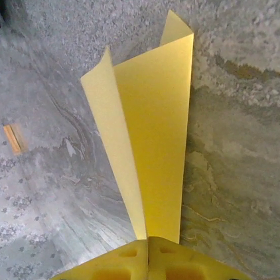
### Move the end effector until it points at the paper near (154, 127) — how far in each direction, sideways and vertical? (in centimeters)
right by 0.3 / up by 3.5

### Tool tip moves 5 centimeters along its heading. Still short of the paper near (154, 127) afterwards? Reply YES or NO.
NO

